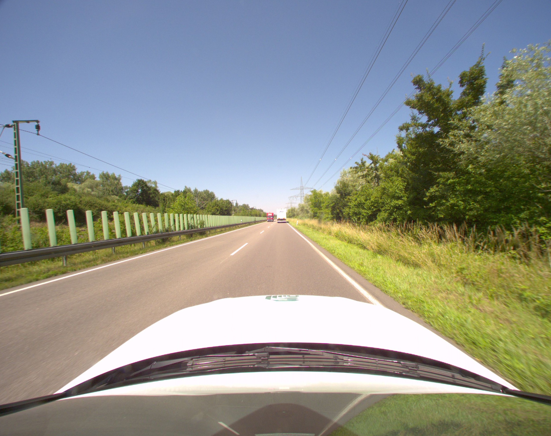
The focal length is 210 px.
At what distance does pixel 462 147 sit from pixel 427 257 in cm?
389

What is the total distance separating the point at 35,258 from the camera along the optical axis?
588 cm

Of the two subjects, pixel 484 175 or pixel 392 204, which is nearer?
pixel 484 175

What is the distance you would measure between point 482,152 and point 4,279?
13674 millimetres

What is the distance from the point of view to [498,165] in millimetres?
6778

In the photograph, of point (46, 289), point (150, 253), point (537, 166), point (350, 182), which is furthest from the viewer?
point (350, 182)

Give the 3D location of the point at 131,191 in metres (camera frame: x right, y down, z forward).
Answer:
(-42.34, -7.08, 59.01)

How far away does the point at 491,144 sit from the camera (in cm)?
637

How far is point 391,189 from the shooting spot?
1234 cm

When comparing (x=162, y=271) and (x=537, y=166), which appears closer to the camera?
(x=162, y=271)

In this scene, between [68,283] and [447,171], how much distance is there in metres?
14.1

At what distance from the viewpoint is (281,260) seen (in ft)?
24.2

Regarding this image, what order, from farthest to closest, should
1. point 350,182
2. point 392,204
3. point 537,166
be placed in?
point 350,182 → point 392,204 → point 537,166

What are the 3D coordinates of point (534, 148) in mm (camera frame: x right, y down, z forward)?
(6905, -1826, 5572)

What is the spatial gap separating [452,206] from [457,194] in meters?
0.51

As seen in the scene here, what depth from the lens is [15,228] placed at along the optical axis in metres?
8.14

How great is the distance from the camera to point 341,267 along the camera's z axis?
6.32 m

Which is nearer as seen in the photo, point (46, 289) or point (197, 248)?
point (46, 289)

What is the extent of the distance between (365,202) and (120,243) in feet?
51.8

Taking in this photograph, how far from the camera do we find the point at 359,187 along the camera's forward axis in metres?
20.9

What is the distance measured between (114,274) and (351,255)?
24.9 feet

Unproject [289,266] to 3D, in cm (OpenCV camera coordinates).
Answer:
(34, 155, 659)

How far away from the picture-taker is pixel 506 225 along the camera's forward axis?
21.9 feet
